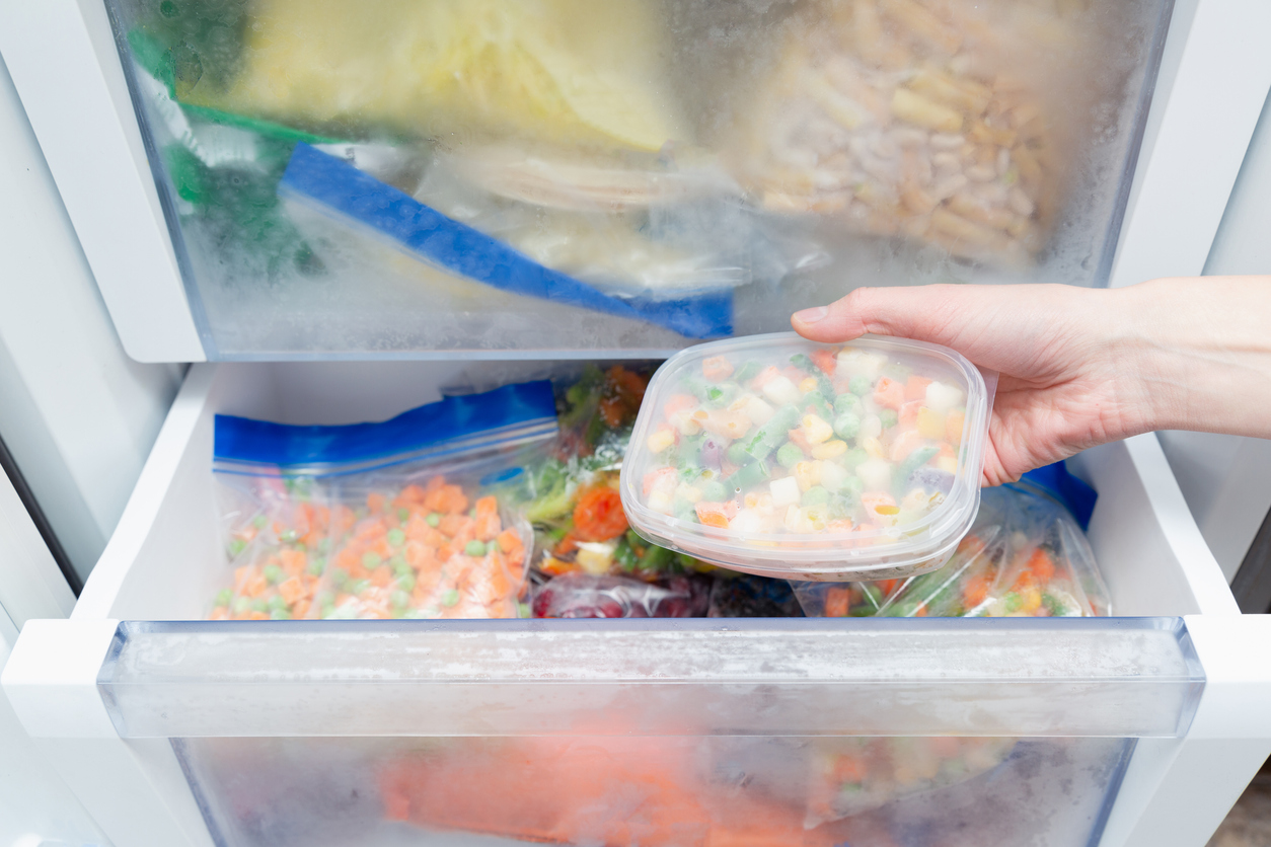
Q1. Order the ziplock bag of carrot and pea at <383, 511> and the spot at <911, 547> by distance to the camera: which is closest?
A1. The spot at <911, 547> is closer to the camera.

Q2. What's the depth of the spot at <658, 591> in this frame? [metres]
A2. I'd estimate 0.548 metres.

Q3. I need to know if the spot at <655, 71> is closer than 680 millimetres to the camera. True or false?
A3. True.

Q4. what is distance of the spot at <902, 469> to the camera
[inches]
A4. Roughly 16.3 inches from the viewpoint.

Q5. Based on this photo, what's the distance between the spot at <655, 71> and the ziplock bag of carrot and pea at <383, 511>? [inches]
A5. 10.8 inches or so.

